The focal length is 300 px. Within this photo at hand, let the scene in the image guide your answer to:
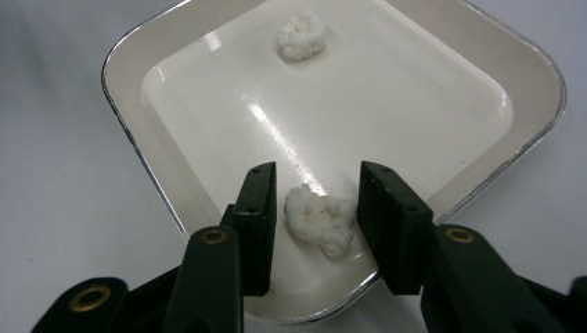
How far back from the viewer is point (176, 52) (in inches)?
6.15

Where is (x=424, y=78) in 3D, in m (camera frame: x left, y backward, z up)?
(-0.060, -0.136, 0.040)

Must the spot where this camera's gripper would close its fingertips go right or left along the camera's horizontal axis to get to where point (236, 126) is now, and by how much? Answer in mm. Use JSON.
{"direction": "left", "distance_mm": 34}

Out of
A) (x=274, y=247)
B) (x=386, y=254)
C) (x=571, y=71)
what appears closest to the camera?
(x=386, y=254)

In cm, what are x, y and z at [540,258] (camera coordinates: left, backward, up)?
(-8.6, -10.3, -3.2)

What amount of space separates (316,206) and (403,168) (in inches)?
1.58

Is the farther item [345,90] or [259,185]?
[345,90]

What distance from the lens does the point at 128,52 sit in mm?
142

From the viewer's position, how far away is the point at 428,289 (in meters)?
0.064

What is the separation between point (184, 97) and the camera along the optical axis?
0.471 feet

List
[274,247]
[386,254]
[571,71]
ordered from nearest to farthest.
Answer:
[386,254] < [274,247] < [571,71]

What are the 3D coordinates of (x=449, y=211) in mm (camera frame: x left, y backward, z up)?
(-48, -93, -14)

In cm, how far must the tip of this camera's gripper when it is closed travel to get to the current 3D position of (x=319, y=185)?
0.6

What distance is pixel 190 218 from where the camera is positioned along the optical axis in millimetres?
116

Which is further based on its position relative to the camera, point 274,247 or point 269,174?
point 274,247

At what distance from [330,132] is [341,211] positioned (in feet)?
0.127

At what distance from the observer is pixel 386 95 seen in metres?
0.134

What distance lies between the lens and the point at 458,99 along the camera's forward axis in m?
0.130

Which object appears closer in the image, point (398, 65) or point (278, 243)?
point (278, 243)

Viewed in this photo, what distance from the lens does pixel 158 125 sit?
13.8cm

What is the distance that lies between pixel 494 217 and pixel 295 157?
78 mm

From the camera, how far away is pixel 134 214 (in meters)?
0.123

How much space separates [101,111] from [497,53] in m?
0.184

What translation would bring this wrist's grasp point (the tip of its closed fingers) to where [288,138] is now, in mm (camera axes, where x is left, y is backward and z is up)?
(11, -16, 18)

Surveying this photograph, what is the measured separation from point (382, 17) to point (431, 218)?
0.413ft

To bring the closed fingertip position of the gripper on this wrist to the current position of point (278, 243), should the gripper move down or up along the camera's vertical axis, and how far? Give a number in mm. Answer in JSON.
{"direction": "down", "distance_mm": 22}

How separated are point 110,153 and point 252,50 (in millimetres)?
84
